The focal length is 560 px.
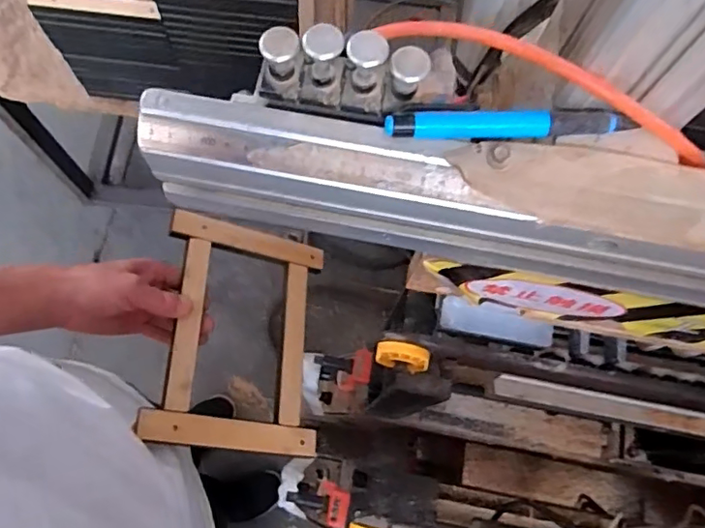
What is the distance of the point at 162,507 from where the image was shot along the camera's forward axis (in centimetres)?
41.7

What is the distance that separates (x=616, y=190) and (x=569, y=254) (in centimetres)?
5.4

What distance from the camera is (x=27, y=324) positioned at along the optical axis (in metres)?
0.492

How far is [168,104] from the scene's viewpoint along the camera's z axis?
0.281 meters

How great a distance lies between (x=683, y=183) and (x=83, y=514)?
0.350 meters

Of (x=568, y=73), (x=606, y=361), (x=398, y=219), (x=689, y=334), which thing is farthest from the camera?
(x=606, y=361)

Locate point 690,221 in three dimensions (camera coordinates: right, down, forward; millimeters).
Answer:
(160, -20, 276)

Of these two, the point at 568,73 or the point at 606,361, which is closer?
the point at 568,73

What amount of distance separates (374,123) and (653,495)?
1493 mm

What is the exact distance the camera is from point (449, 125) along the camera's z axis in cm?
27.7

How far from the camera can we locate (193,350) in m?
0.541

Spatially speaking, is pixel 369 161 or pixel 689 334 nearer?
pixel 369 161

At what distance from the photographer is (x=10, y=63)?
98.9 centimetres

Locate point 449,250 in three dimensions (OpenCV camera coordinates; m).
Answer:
(0.059, -0.008, 0.343)

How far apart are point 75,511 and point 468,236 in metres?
0.261

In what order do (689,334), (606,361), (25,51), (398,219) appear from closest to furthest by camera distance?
(398,219)
(689,334)
(606,361)
(25,51)

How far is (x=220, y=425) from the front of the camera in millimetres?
531

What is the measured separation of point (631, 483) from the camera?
146.0cm

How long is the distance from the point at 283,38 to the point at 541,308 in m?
0.265

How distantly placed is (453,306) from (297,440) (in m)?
0.212

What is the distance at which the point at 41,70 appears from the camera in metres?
0.978

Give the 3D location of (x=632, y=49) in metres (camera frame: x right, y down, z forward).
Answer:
(0.122, -0.094, 0.252)

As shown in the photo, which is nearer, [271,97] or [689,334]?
[271,97]
